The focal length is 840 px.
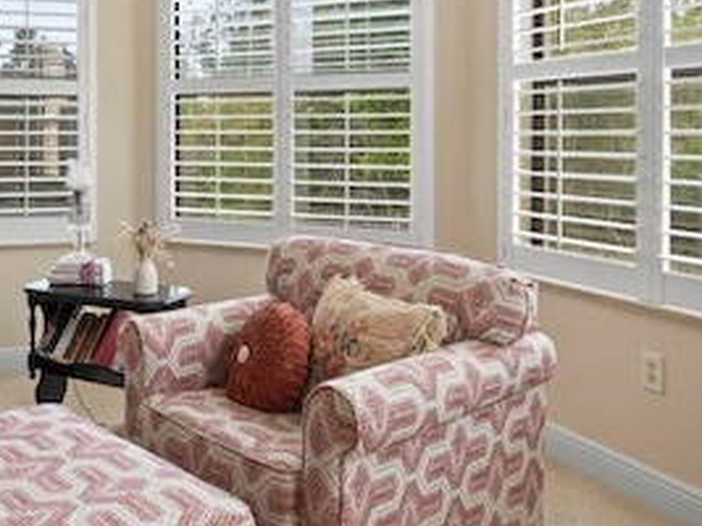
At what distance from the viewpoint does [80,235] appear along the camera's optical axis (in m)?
3.55

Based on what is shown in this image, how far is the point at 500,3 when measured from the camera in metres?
3.51

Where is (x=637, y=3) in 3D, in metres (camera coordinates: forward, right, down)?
(3.00, 0.93, -0.88)

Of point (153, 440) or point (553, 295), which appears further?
point (553, 295)

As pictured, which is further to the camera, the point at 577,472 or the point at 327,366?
the point at 577,472

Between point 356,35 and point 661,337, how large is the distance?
5.73 feet

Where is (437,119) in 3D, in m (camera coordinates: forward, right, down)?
(3.80, 0.36, -0.64)

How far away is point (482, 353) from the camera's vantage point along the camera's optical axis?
236 cm

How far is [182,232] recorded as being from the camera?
4.20 meters

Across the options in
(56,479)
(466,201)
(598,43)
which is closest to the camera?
(56,479)

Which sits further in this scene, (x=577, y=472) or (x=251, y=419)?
(x=577, y=472)

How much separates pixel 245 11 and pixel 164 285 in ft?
4.53

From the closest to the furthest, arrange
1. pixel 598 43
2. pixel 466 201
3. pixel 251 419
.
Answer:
pixel 251 419 → pixel 598 43 → pixel 466 201

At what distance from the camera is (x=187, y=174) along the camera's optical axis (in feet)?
13.8

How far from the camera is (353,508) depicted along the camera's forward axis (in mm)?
1999

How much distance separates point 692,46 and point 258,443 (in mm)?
1831

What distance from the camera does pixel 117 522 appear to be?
1585mm

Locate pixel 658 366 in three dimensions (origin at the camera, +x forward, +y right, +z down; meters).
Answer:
(3.06, 0.94, 0.30)

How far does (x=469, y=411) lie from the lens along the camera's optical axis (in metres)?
2.26

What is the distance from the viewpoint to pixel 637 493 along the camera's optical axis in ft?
10.4

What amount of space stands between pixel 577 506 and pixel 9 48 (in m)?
3.04

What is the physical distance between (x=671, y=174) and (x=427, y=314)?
1.06 metres

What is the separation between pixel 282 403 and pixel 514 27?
1.92m
